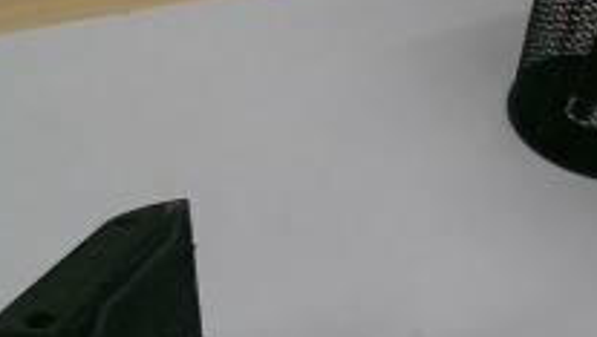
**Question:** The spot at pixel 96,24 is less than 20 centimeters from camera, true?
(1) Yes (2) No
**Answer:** 2

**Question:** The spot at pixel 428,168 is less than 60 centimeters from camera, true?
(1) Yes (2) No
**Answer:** 1

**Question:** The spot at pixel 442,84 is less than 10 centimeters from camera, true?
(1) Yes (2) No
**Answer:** 2

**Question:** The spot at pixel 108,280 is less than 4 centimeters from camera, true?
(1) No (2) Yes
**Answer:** 1

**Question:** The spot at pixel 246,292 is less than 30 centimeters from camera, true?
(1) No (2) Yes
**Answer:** 2

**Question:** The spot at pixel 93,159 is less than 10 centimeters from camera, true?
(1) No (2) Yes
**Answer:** 1

